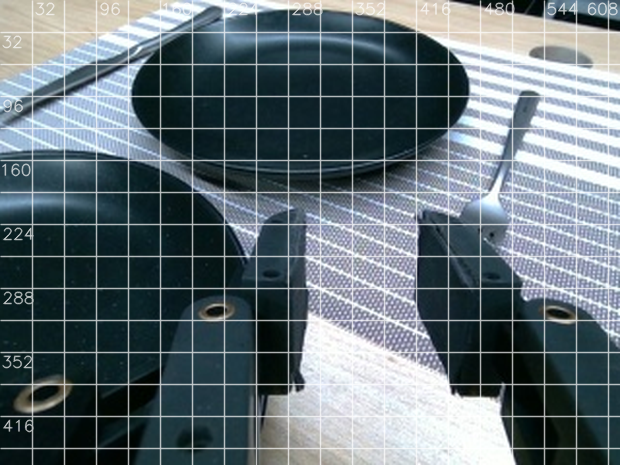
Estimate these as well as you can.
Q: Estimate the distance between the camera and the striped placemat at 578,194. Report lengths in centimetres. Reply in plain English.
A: Looks like 22.6 cm.
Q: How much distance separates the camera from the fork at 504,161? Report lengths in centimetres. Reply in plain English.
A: I'd say 23.9 cm.
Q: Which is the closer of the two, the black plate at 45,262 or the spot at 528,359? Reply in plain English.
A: It looks like the spot at 528,359 is nearer.
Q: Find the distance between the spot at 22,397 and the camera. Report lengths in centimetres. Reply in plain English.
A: I'd say 5.8 cm.
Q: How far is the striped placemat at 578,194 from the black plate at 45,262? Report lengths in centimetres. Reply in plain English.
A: Around 26.6 cm.
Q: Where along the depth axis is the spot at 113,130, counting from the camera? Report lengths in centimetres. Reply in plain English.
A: Depth: 27.9 cm.
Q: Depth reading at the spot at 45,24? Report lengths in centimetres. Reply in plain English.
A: Looks like 40.3 cm.
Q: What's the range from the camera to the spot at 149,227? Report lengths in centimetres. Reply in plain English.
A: Roughly 18.6 cm from the viewpoint.
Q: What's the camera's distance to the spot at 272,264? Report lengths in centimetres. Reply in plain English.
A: It's roughly 7.9 cm from the lens.
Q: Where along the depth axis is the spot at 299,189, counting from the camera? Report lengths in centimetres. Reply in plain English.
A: About 23.5 cm.
